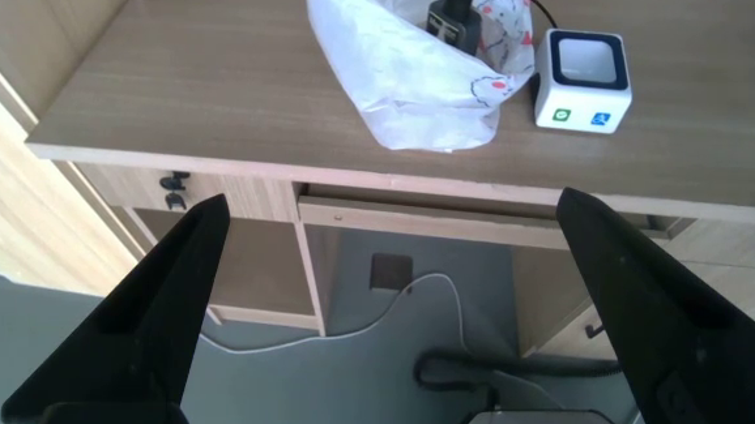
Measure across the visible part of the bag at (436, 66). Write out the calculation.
True size ≈ 23.0 cm
Endpoints: (331, 66), (533, 66)
Size in the image = 533 − 331 = 202 px
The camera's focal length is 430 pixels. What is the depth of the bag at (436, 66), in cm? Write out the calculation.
Distance = focal length × true size / size in the image = 430 × 23.0 / 202 = 49.0 cm
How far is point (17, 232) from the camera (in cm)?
83.9
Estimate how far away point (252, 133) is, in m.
0.52
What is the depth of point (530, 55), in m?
0.49
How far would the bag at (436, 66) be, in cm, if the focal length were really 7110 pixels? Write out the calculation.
Distance = focal length × true size / size in the image = 7110 × 23.0 / 202 = 809.6 cm
